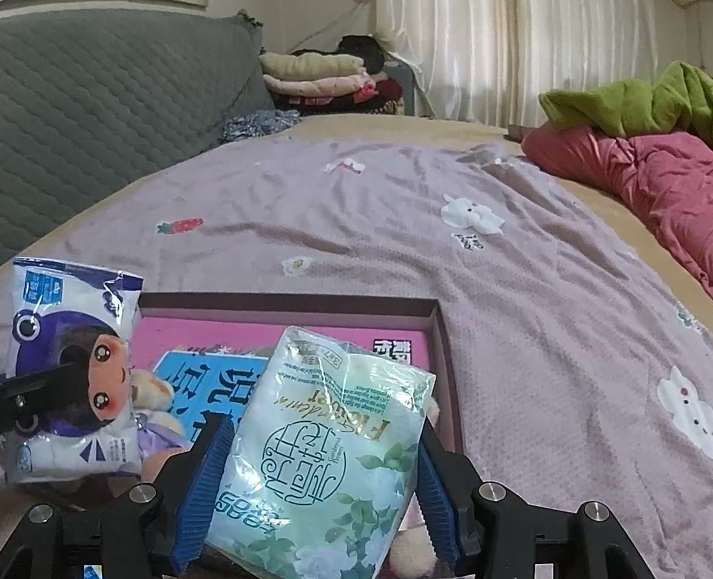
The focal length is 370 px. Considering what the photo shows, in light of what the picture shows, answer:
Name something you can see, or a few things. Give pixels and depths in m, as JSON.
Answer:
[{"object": "green floral tissue pack", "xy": [328, 471], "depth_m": 0.091}]

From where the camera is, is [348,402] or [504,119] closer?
[348,402]

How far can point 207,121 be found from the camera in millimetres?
1132

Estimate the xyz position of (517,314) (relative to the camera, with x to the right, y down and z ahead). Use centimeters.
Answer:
(14.9, 2.0, 31.8)

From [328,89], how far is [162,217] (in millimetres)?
1364

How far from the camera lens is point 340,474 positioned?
0.297 feet

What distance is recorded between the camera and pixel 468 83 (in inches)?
89.05

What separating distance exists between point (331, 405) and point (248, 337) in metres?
0.225

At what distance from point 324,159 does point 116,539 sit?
78.4cm

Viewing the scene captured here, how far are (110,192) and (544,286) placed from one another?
3.005 feet

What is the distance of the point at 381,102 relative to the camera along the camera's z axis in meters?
1.725

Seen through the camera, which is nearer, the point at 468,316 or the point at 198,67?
the point at 468,316

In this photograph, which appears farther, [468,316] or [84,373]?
[468,316]

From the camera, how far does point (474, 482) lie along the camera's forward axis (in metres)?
0.079

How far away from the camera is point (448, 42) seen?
210.5cm

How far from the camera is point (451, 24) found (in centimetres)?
202.1

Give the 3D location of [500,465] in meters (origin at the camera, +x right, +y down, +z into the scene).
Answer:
(0.091, 0.105, 0.196)

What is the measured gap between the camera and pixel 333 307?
0.318m
